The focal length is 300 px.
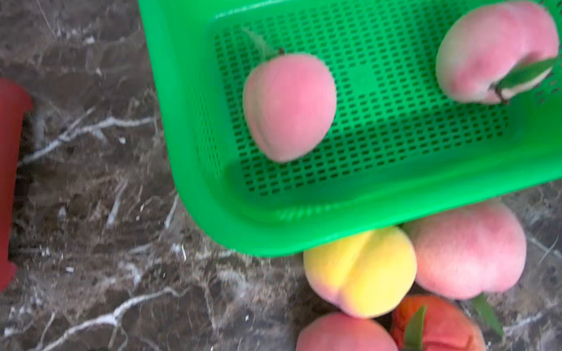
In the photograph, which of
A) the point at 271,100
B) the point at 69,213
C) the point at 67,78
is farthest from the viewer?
the point at 67,78

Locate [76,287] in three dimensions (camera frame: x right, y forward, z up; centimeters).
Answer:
(-18.5, 24.6, -9.5)

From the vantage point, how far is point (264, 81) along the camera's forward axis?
0.224 meters

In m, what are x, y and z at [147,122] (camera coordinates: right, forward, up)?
(-0.133, 0.284, 0.048)

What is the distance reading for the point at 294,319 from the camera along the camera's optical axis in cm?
26.7

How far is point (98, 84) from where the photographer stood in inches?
11.23

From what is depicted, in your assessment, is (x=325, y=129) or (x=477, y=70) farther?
(x=477, y=70)

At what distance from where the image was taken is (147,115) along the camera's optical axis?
0.286m

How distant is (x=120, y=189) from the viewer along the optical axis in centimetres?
26.8

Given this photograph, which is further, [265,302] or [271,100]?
[265,302]

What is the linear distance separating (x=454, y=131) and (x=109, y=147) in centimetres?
34.3

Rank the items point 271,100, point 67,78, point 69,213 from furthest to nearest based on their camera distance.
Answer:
point 67,78 > point 69,213 > point 271,100

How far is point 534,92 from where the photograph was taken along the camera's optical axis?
321 millimetres

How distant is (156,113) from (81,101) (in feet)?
0.245

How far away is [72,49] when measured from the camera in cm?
28.9

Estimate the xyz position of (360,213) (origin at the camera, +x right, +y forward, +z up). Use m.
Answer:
(0.050, 0.194, -0.024)

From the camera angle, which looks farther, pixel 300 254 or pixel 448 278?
pixel 300 254

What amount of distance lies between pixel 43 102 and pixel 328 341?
1.076 feet

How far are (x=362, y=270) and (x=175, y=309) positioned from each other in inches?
6.56

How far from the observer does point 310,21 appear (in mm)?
322

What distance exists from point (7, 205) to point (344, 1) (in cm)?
36.8

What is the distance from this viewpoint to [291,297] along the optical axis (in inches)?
10.64

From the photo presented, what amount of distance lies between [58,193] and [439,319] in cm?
33.9
